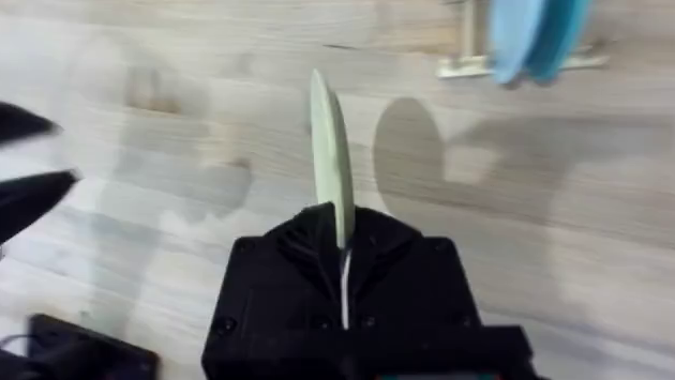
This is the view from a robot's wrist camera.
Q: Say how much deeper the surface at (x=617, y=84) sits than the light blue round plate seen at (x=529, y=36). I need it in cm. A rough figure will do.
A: 8
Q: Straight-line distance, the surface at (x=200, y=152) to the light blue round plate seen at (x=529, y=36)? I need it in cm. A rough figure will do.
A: 34
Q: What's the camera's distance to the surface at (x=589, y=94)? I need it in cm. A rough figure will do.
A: 32
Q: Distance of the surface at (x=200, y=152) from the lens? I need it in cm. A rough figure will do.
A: 44
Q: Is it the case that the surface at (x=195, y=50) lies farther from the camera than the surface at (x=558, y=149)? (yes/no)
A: Yes.
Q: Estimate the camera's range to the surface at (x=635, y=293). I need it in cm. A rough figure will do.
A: 33
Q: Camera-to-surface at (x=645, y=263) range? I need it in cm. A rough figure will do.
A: 33
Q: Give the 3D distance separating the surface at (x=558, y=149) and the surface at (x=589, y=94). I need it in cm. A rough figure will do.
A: 5
